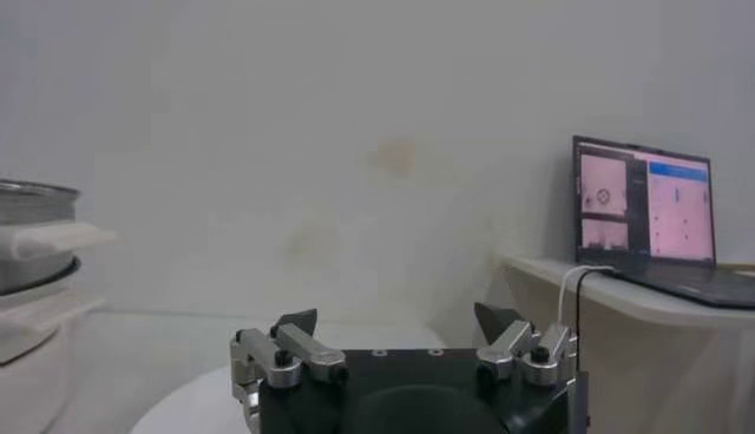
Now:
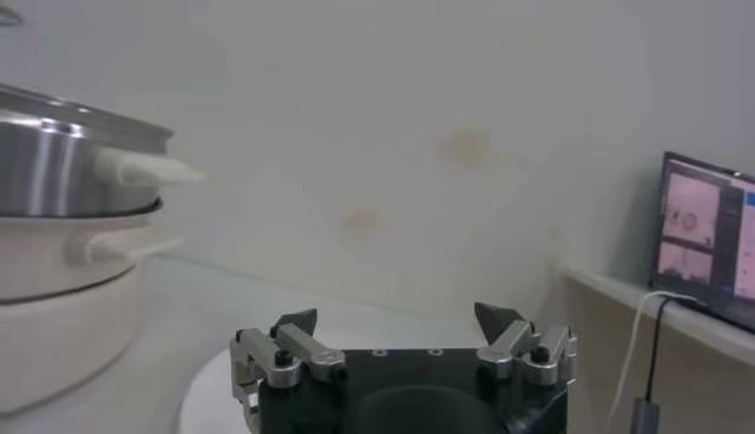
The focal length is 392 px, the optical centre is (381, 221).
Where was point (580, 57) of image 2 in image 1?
[484, 59]
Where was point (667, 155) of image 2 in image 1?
[575, 138]
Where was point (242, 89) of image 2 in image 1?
[161, 131]
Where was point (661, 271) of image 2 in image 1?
[585, 246]
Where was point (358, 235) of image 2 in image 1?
[300, 256]
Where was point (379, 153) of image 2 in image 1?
[308, 175]
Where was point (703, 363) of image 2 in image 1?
[634, 323]
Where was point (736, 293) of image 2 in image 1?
[652, 254]
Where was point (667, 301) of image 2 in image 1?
[585, 274]
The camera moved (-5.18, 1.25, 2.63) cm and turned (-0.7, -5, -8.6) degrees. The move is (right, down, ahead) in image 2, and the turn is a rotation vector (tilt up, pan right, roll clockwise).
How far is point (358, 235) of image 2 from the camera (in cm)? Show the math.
Match in image 1: (300, 256)
Lens distortion: small
Corrected for the turn = (300, 256) rotated by (0.7, 5, 8.6) degrees = (331, 241)
Shift in x = 331 − 358 = -27 px
Pixels from centre = 331 − 381 = -50 px
Depth = (focal length × move right − pixels from centre × move ahead) / shift = (392 × (-5.18) − (-50) × 2.63) / (-27) = (-2030.56 − (-131.5)) / (-27) = -1899.06 / (-27) = 70.3 cm
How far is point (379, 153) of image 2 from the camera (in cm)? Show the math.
Match in image 1: (308, 175)
Lens distortion: small
Corrected for the turn = (308, 175) rotated by (0.7, 5, 8.6) degrees = (351, 163)
Shift in x = 351 − 379 = -28 px
Pixels from centre = 351 − 381 = -30 px
Depth = (focal length × move right − pixels from centre × move ahead) / shift = (392 × (-5.18) − (-30) × 2.63) / (-28) = (-2030.56 − (-78.9)) / (-28) = -1951.66 / (-28) = 69.7 cm
